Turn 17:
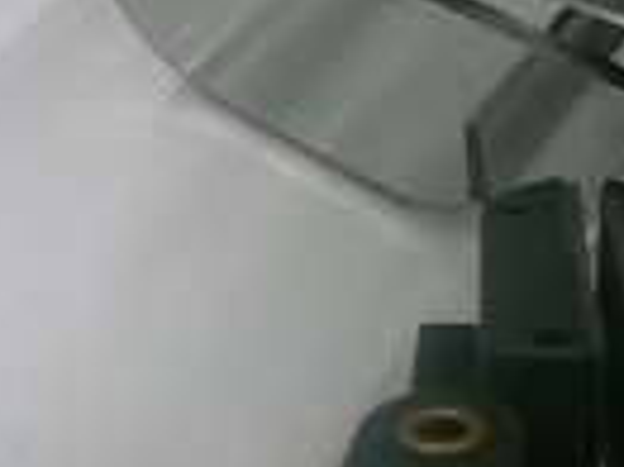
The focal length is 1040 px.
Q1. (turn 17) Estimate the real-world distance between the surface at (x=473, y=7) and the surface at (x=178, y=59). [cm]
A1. 6

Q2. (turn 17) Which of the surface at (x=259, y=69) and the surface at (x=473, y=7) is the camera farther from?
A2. surface at (x=259, y=69)

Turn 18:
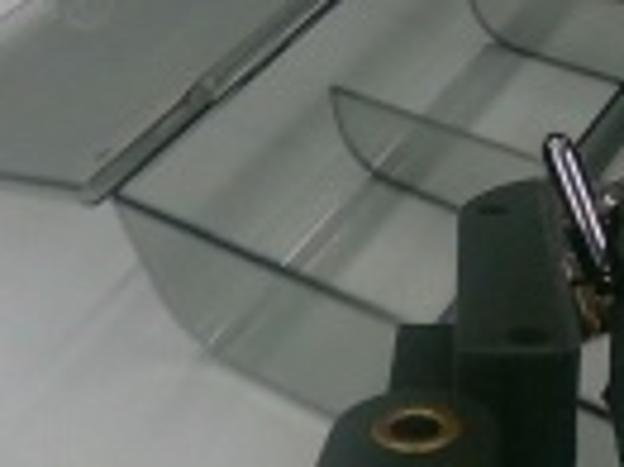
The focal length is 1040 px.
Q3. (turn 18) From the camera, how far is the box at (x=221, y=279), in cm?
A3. 19

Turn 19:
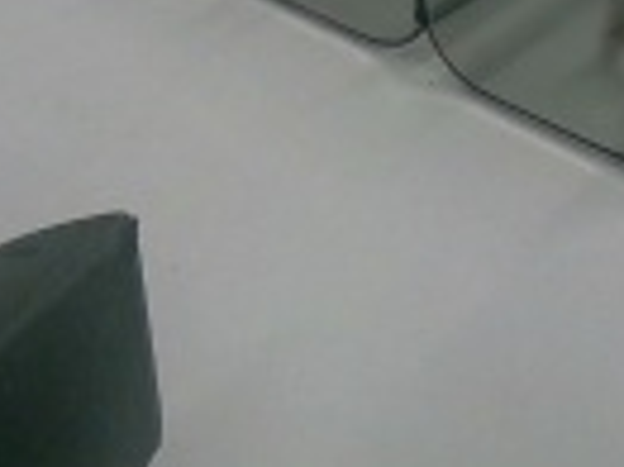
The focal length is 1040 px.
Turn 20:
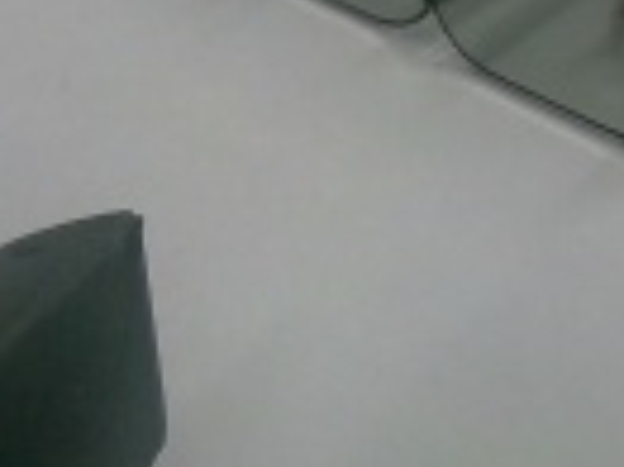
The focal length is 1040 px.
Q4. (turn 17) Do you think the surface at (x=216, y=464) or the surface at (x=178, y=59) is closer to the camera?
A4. surface at (x=216, y=464)

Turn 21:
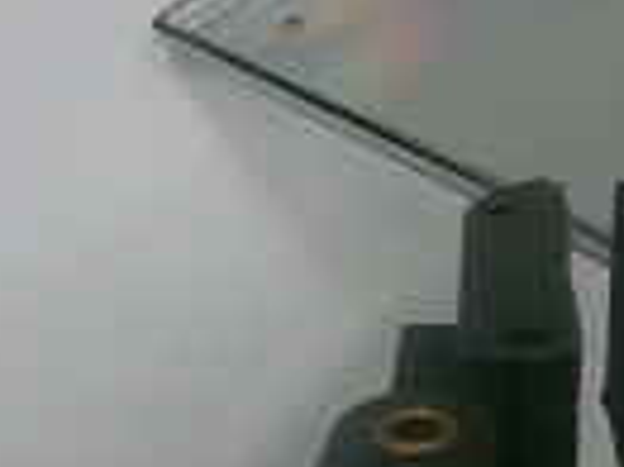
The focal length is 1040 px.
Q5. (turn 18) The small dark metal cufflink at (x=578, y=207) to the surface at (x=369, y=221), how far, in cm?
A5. 14

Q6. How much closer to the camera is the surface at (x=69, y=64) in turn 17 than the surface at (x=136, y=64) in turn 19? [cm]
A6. 6

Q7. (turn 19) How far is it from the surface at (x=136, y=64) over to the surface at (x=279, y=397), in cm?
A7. 10

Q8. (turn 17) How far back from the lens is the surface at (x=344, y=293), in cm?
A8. 13

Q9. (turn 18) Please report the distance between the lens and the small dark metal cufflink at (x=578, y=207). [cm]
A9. 10

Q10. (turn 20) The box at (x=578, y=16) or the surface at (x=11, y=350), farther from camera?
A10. box at (x=578, y=16)

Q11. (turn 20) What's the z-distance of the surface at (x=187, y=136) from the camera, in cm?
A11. 20

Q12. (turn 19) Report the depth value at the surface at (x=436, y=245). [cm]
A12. 17

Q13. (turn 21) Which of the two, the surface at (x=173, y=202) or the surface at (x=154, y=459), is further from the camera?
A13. surface at (x=173, y=202)

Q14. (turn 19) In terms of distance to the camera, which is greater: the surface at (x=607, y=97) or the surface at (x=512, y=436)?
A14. surface at (x=607, y=97)

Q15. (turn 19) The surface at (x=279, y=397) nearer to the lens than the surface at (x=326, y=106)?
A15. Yep

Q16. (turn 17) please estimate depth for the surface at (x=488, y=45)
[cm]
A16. 10

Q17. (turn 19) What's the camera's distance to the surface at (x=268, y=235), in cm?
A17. 18

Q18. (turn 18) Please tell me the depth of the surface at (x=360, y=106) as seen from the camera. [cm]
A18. 24

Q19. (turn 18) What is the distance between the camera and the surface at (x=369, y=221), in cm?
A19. 24

